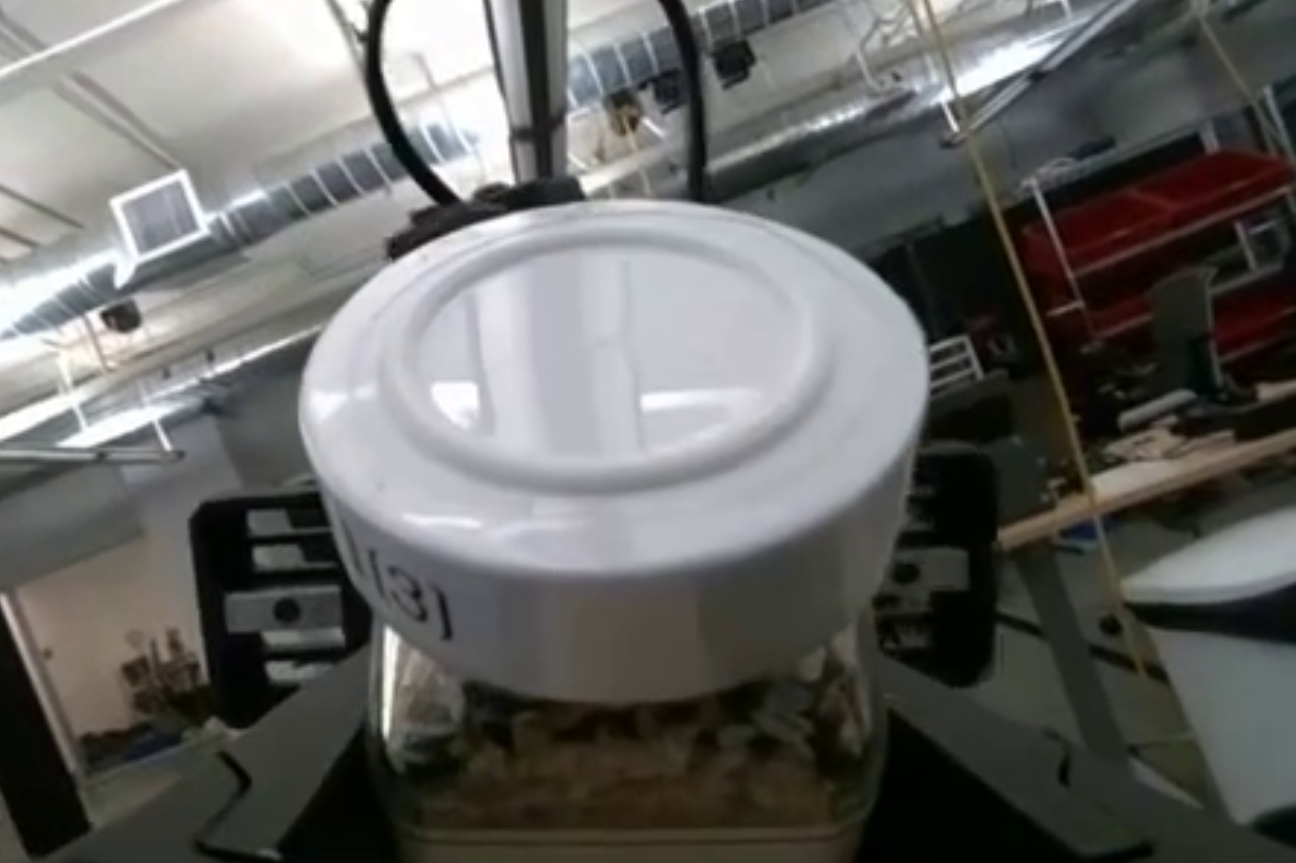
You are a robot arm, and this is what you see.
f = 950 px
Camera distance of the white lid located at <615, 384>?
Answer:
Its depth is about 7.1 centimeters.
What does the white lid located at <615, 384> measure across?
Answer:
Looks like 4.3 centimeters.
